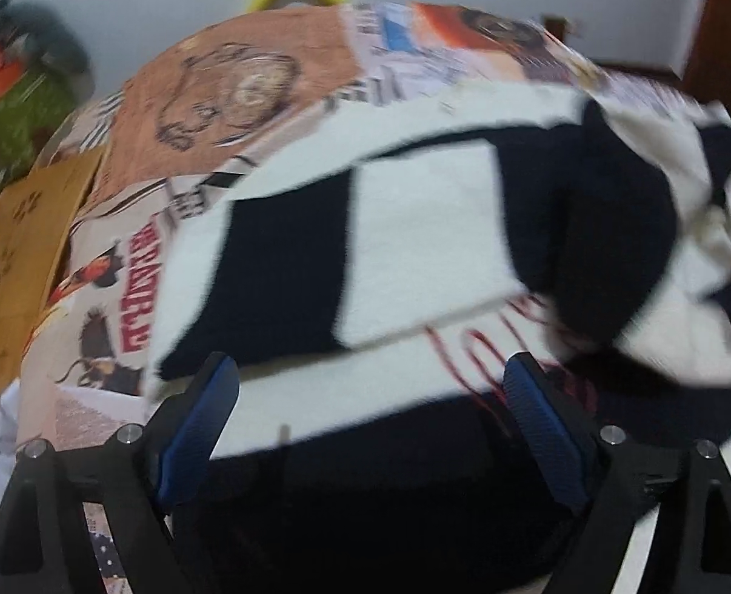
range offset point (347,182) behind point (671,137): 0.099 meters
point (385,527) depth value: 0.137 meters
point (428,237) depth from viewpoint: 0.221 meters
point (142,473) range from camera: 0.060 meters
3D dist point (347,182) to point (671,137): 0.222 meters
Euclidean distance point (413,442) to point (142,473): 0.118 meters
